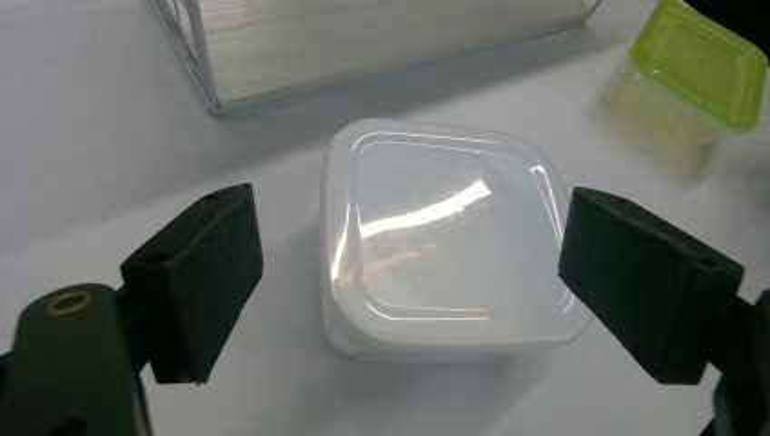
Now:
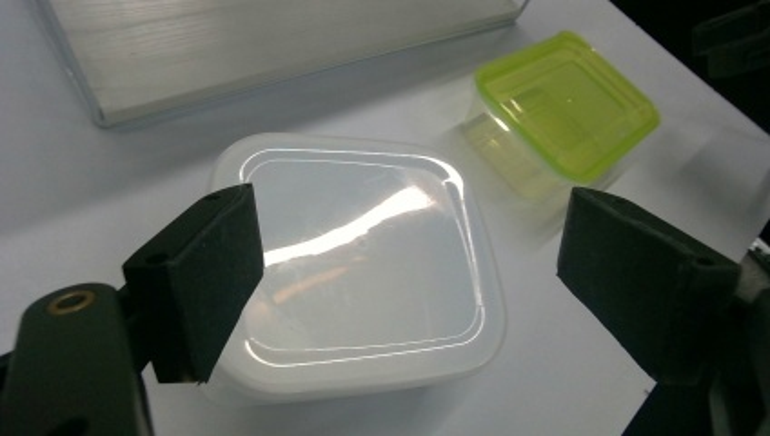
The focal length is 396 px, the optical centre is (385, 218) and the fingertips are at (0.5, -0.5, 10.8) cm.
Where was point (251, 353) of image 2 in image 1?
[370, 306]
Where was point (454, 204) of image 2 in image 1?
[542, 188]
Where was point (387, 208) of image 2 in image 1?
[479, 188]
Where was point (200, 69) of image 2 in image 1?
[300, 65]
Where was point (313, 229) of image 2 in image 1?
[416, 204]
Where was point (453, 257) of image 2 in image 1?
[542, 236]
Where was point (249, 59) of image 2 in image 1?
[340, 56]
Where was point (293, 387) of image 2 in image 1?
[405, 339]
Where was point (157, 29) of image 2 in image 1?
[261, 30]
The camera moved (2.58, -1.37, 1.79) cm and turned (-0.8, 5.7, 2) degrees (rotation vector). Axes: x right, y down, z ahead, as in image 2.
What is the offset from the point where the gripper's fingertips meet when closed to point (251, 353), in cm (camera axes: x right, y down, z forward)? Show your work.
Match in image 1: (370, 306)
Lens distortion: small
With the camera's turn undone = (370, 306) rotated by (0.8, -5.7, -2) degrees = (333, 302)
Shift in x = 333 − 251 = 82 px
Pixels from centre = 333 − 385 = -52 px
Depth = (focal length × move right − pixels from centre × move ahead) / shift = (396 × 2.58 − (-52) × 1.79) / 82 = (1021.68 − (-93.08)) / 82 = 1114.76 / 82 = 13.6 cm
Right of the camera = (x − centre x) × depth / focal length = (251 − 385) × 13.6 / 396 = -4.6 cm
Down from the camera = (y − centre y) × depth / focal length = (353 − 218) × 13.6 / 396 = 4.6 cm
Offset = (right, down, depth) − fingertips = (-4.6, 4.6, 13.6) − (0.5, -0.5, 10.8) = (-5.1, 5.1, 2.8) cm
Between the fingers? no
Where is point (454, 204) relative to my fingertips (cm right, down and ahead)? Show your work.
Match in image 1: (542, 188)
Lens distortion: small
With the camera's turn undone = (542, 188) rotated by (0.8, -5.7, -2) degrees = (497, 179)
Shift in x = 497 − 454 = 43 px
Pixels from centre = 497 − 385 = 112 px
Depth = (focal length × move right − pixels from centre × move ahead) / shift = (396 × 2.58 − 112 × 1.79) / 43 = (1021.68 − 200.48) / 43 = 821.2 / 43 = 19.1 cm
Right of the camera = (x − centre x) × depth / focal length = (454 − 385) × 19.1 / 396 = 3.3 cm
Down from the camera = (y − centre y) × depth / focal length = (204 − 218) × 19.1 / 396 = -0.7 cm
Offset = (right, down, depth) − fingertips = (3.3, -0.7, 19.1) − (0.5, -0.5, 10.8) = (2.8, -0.2, 8.3) cm
Between the fingers? no
